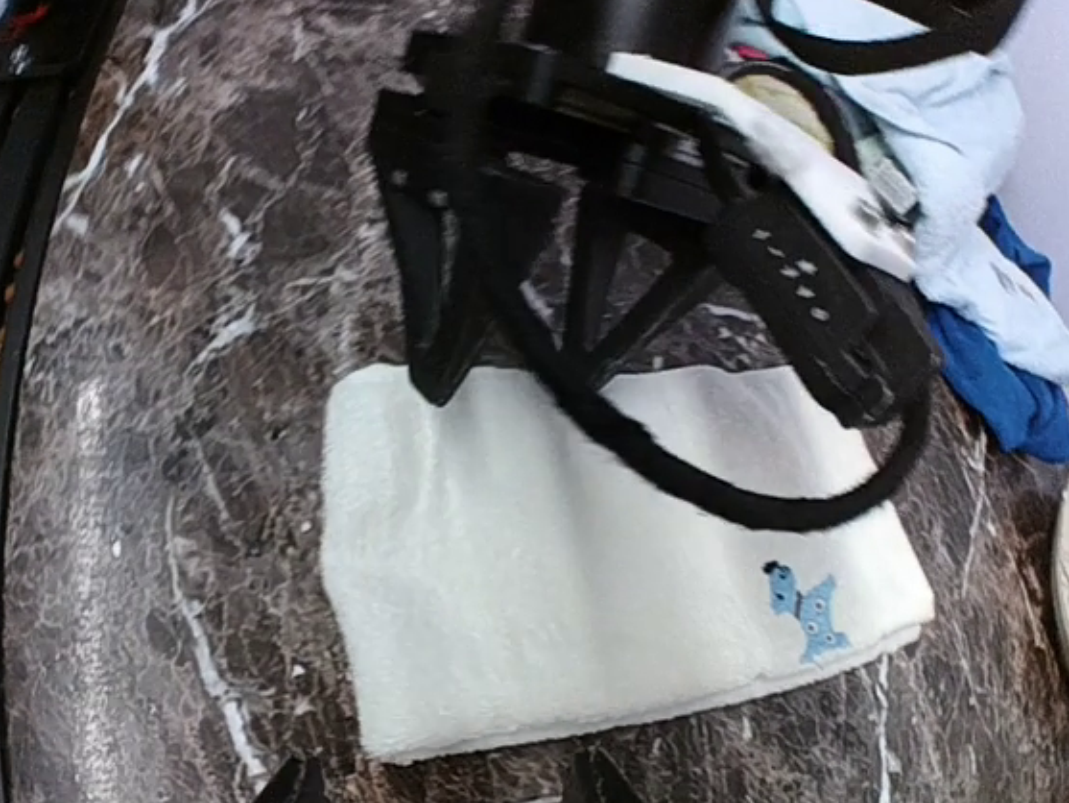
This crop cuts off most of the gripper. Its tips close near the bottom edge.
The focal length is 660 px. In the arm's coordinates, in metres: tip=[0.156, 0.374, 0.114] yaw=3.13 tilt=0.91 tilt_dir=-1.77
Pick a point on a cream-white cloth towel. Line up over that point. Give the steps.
Cream-white cloth towel: pixel (524, 594)
Where the gripper would land: (375, 761)
Error right in the picture ≈ 0.047 m
Error up in the picture ≈ 0.052 m
Picture right, in the arm's axes = (cos(yaw), sin(yaw)) = (cos(3.13), sin(3.13)) = (-1.000, 0.012)
Picture up, in the arm's axes = (-sin(yaw), cos(yaw)) = (-0.012, -1.000)
Move = error right × picture right + error up × picture up = 0.047 × (-1.000, 0.012) + 0.052 × (-0.012, -1.000) = (-0.048, -0.051) m
Goal = tip + move = (0.156, 0.374) + (-0.048, -0.051) = (0.108, 0.323) m
Distance to move = √((-0.048)² + (-0.051)²) = 0.070 m
Lined up already (within 0.02 m)? 0.070 ≥ 0.02, so no
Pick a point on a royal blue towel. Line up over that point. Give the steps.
Royal blue towel: pixel (997, 398)
Where the gripper would land: (375, 761)
Error right in the picture ≈ 0.360 m
Error up in the picture ≈ 0.160 m
Picture right, in the arm's axes = (cos(yaw), sin(yaw)) = (cos(3.13), sin(3.13)) = (-1.000, 0.012)
Picture up, in the arm's axes = (-sin(yaw), cos(yaw)) = (-0.012, -1.000)
Move = error right × picture right + error up × picture up = 0.360 × (-1.000, 0.012) + 0.160 × (-0.012, -1.000) = (-0.362, -0.156) m
Goal = tip + move = (0.156, 0.374) + (-0.362, -0.156) = (-0.206, 0.218) m
Distance to move = √((-0.362)² + (-0.156)²) = 0.394 m
Lined up already (within 0.02 m)? 0.394 ≥ 0.02, so no
